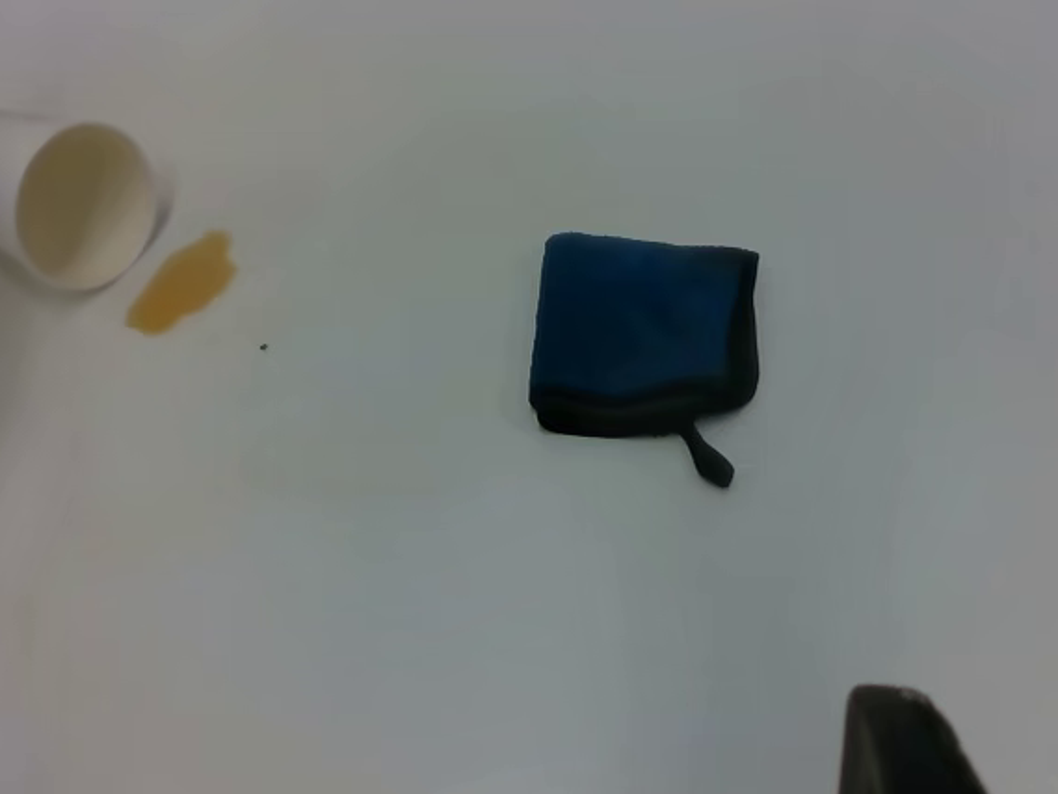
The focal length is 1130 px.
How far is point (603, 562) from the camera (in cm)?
53.1
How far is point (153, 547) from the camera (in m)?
0.543
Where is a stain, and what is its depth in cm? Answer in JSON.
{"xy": [198, 270], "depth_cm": 63.3}
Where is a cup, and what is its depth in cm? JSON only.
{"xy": [66, 196], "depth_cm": 61.2}
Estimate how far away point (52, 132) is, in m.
0.580
